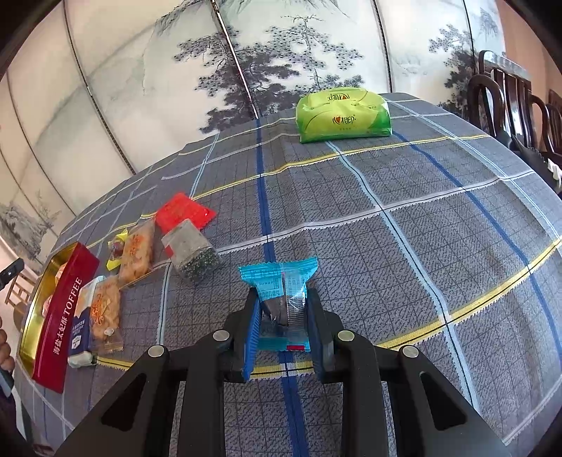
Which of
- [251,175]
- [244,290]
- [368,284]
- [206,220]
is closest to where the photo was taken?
[368,284]

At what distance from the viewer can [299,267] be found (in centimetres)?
12.0

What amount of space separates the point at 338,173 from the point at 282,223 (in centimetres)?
8.7

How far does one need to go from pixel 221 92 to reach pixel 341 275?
2.037 ft

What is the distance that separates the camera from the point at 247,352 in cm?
7.3

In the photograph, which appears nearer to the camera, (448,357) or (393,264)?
(448,357)

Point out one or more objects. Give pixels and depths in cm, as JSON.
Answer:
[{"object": "blue packet", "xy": [281, 281], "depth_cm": 11.5}]

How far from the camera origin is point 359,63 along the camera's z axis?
1.615ft

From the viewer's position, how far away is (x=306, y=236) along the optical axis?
17.3cm

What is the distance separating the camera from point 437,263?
0.125m

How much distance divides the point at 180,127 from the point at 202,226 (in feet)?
1.776

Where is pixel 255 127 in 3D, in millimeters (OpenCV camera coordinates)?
(-58, -239, 421)

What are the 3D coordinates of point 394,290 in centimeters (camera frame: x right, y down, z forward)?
(7.3, 3.4, 12.4)

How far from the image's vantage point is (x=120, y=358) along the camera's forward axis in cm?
13.5

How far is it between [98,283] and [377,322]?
0.286 metres

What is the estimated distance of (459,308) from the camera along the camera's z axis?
0.323ft

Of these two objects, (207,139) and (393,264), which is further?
(207,139)

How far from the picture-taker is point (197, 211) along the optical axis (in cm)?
22.7
